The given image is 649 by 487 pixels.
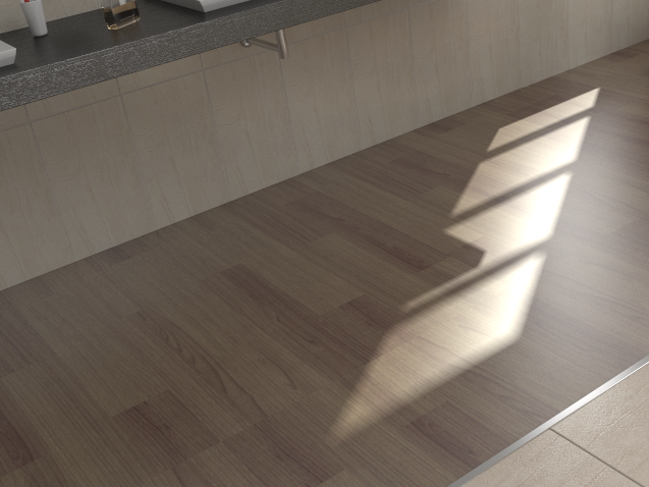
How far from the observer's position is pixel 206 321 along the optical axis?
8.71 ft

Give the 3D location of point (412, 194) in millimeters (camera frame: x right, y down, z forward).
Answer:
(314, -177, 3226)

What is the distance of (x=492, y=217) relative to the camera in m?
2.98

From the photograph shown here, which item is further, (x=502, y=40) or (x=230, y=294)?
(x=502, y=40)

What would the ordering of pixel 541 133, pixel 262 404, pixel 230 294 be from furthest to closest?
pixel 541 133
pixel 230 294
pixel 262 404

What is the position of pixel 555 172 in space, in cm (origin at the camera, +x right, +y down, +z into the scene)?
(83, -26, 322)

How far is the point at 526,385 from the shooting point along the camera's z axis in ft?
7.12

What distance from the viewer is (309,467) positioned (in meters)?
2.03

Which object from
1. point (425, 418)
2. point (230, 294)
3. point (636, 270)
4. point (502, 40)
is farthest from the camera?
point (502, 40)

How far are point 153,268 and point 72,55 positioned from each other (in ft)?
2.69

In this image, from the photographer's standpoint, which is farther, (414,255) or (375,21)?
(375,21)

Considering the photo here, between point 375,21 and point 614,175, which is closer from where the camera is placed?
point 614,175

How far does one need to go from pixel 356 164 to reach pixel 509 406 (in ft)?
5.30

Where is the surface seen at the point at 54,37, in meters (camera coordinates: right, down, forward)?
(-0.76, -0.58, 2.63)

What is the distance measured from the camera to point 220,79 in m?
3.20

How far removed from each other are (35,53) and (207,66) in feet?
2.55

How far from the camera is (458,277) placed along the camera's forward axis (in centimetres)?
267

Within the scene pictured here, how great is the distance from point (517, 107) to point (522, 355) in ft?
5.97

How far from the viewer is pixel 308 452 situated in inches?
81.6

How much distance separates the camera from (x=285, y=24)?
2.70m

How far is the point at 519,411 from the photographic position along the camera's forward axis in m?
2.09

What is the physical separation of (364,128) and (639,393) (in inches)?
72.6

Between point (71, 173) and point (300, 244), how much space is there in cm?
77
